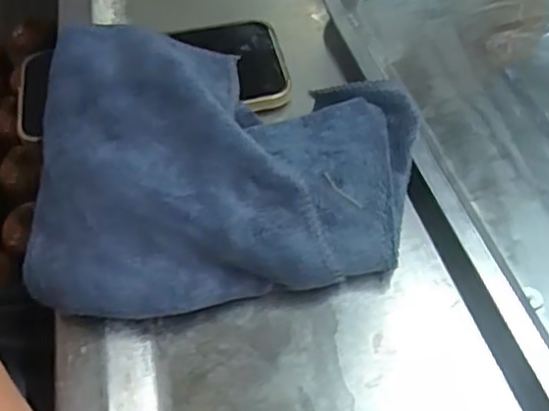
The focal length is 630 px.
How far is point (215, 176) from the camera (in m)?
0.301
